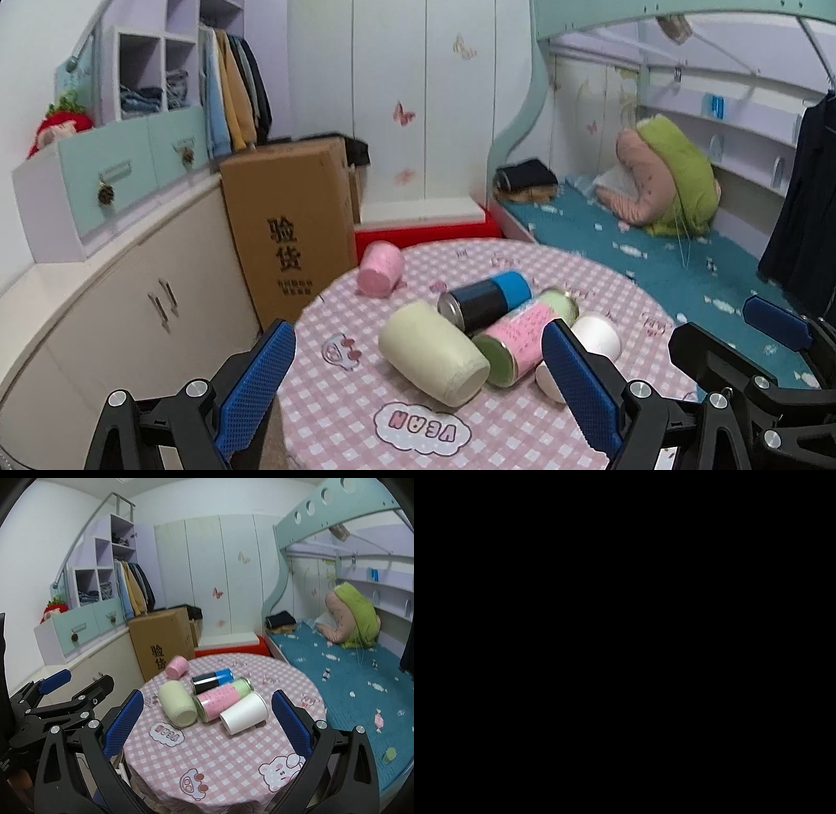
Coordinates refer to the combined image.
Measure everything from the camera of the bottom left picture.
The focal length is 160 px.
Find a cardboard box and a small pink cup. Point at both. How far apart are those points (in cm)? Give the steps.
Cardboard box: at (165, 643), depth ≈ 120.7 cm
Small pink cup: at (177, 667), depth ≈ 53.2 cm
Gap across the image ≈ 23.4 cm
Depth gap = 120.7 − 53.2 = 67.5 cm
Straight-line distance = √(gap across the image² + depth gap²) = √(23.4² + 67.5²) = 71.4 cm
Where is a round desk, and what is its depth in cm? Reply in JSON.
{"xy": [227, 762], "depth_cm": 23.8}
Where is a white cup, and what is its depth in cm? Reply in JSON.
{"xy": [244, 713], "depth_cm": 28.7}
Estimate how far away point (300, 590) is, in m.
1.59
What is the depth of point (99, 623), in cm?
97.9
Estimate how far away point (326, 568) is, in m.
1.41
